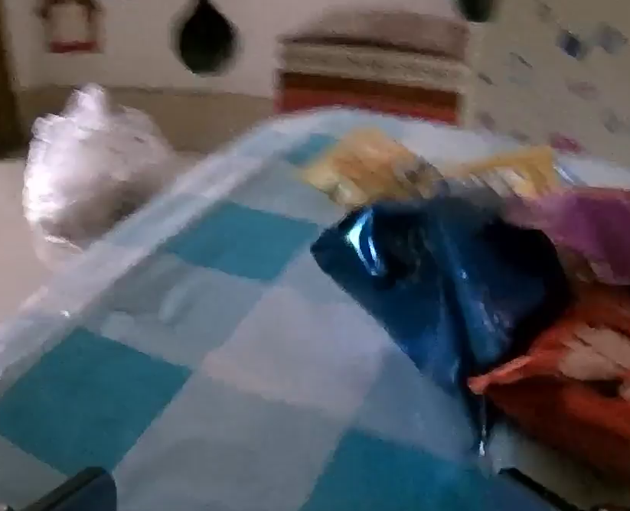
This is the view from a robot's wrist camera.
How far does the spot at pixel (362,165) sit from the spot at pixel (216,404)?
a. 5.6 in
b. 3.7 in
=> a. 5.6 in
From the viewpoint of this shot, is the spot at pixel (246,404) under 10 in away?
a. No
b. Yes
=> b. Yes
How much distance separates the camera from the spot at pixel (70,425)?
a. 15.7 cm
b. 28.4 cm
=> a. 15.7 cm
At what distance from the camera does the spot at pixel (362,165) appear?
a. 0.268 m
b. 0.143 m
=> a. 0.268 m
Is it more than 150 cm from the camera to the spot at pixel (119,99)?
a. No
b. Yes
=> a. No
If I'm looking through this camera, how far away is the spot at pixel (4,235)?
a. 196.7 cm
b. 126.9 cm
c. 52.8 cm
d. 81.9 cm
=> d. 81.9 cm
